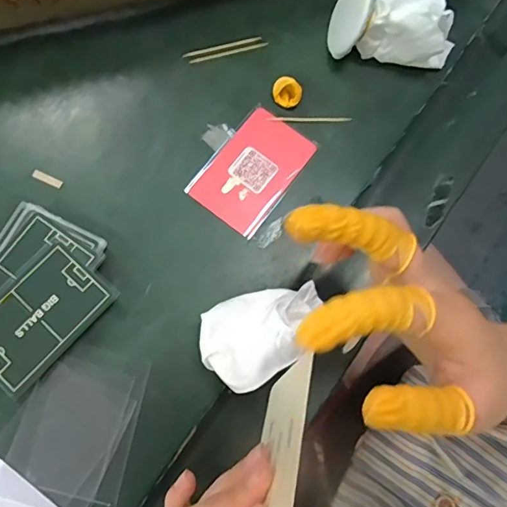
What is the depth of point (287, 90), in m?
0.339
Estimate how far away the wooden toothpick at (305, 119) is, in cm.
35.0
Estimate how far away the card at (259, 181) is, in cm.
34.3
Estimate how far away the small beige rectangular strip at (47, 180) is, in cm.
33.6
